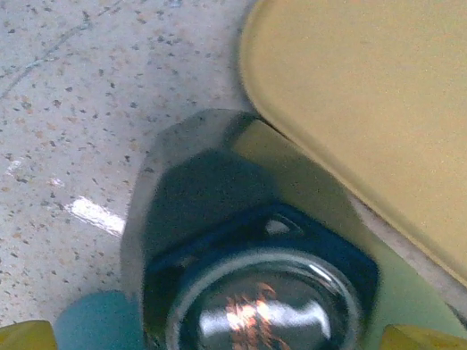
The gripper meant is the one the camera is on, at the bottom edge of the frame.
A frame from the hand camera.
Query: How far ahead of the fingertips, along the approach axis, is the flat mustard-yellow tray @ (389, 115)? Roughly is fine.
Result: 112 mm
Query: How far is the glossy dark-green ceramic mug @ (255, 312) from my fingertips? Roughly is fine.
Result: 20 mm
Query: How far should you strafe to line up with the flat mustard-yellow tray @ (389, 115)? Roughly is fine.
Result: 87 mm to the right
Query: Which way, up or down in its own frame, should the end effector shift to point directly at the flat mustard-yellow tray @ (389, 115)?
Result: up
